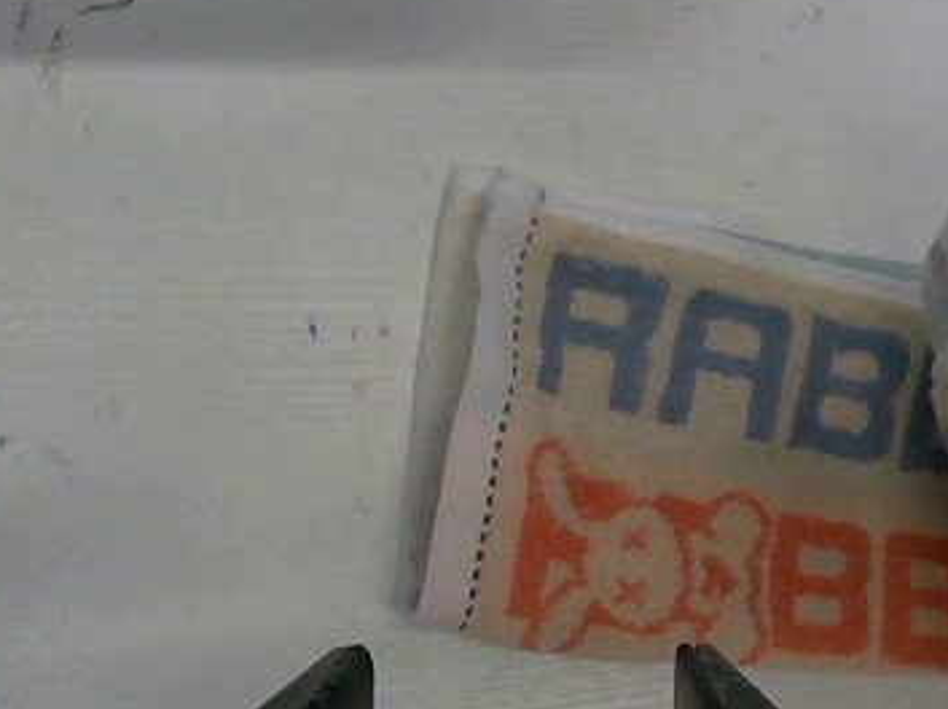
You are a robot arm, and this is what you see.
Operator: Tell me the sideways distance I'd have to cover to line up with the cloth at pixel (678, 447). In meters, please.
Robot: 0.036 to the right
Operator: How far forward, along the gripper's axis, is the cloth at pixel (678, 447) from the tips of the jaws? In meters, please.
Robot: 0.128
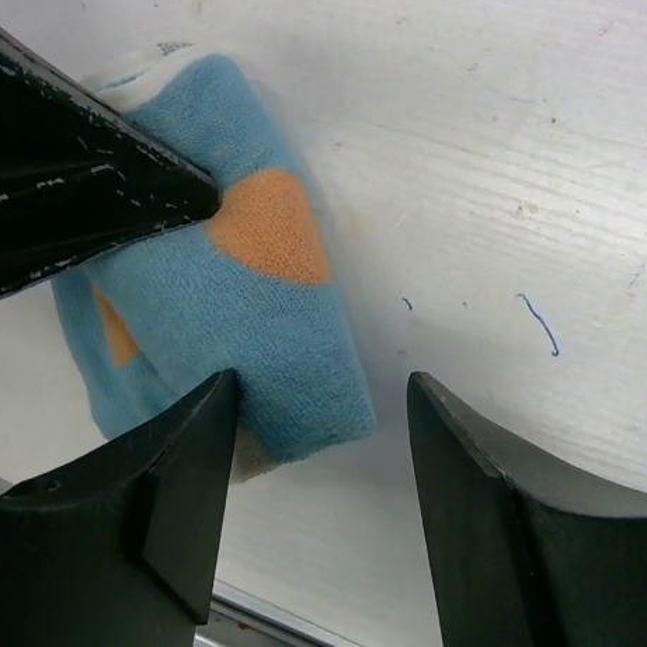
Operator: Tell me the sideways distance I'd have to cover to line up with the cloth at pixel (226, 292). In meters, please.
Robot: 0.028 to the left
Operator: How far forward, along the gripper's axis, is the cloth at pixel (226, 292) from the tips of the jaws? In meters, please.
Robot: 0.026
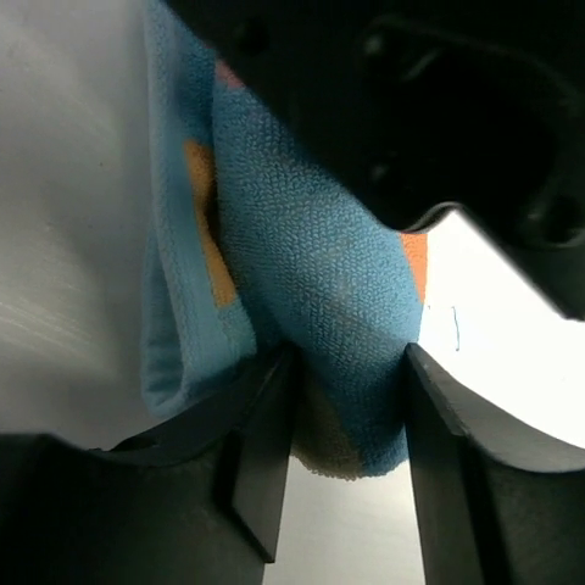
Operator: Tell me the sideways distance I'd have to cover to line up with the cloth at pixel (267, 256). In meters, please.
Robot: 0.019 to the left
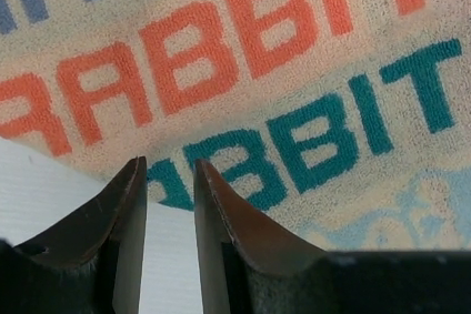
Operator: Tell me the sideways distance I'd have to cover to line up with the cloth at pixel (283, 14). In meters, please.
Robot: 0.049 to the right
